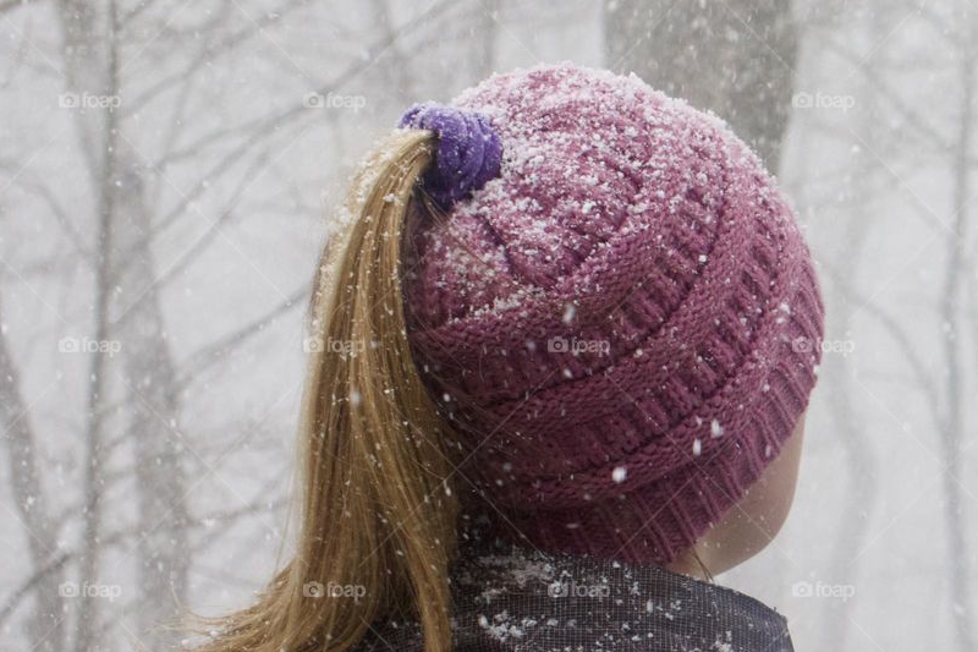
camera depth of the purple hair tie at pixel (456, 151) - 0.836 metres
pixel (772, 474) depth - 0.934 metres
pixel (527, 389) z distance from camera - 0.840 metres
range to pixel (521, 541) - 0.871 metres
pixel (616, 328) depth (from camera) - 0.836 metres
